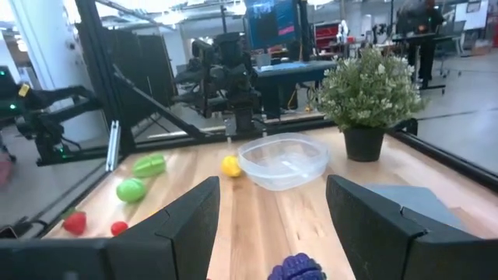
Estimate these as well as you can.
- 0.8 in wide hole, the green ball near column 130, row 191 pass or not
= No
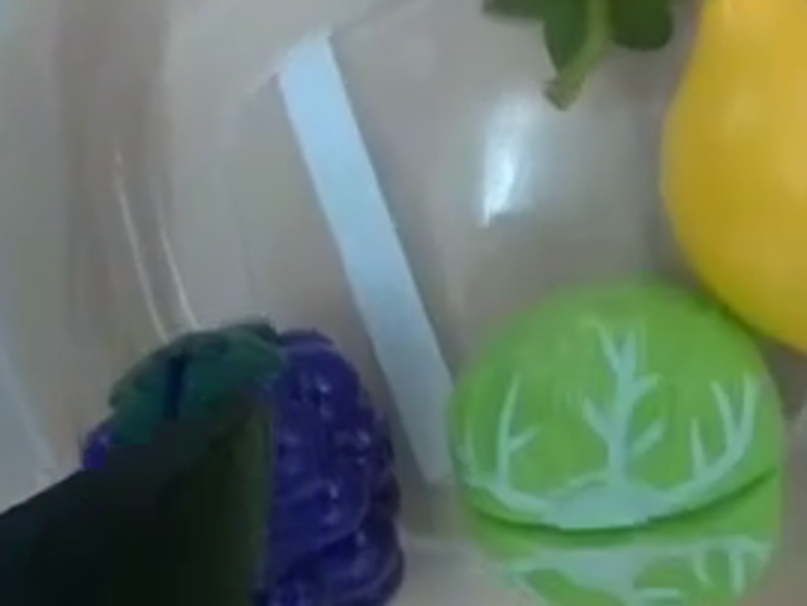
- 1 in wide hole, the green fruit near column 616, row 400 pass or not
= No
